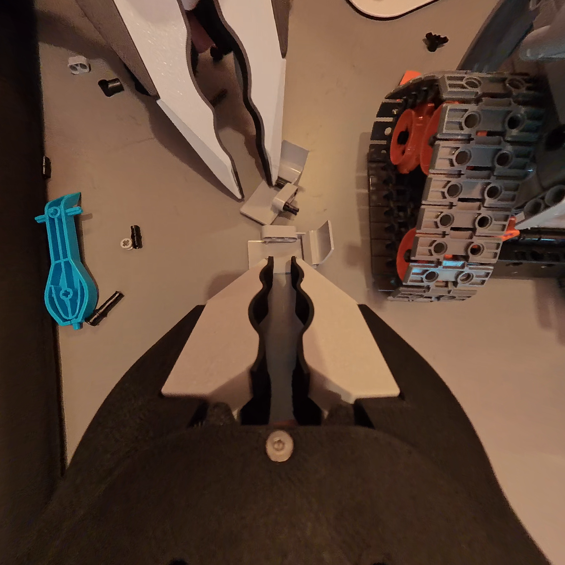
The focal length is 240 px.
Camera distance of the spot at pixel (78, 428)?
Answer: about 5.3 inches
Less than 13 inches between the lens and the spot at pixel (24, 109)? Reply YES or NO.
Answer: YES
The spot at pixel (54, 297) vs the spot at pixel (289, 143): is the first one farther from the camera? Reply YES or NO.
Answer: NO
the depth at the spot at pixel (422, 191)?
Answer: about 6.2 inches
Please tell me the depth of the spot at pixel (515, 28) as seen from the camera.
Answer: about 4.5 inches
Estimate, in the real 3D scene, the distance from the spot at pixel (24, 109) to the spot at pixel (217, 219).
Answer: about 6.8 inches
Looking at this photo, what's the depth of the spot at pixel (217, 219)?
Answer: about 6.5 inches
